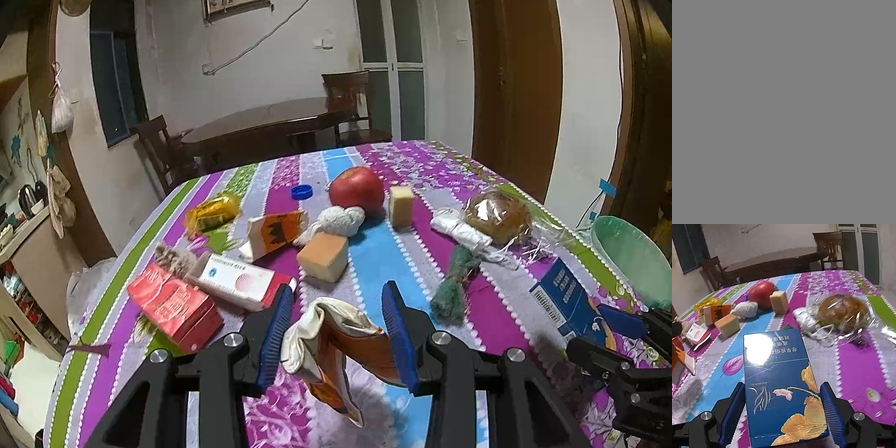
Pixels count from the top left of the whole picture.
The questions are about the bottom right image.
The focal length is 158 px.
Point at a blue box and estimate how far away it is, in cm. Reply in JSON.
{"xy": [781, 388], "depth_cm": 11.5}
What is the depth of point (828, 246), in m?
1.876
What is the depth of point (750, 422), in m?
0.098
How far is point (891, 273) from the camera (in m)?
1.888
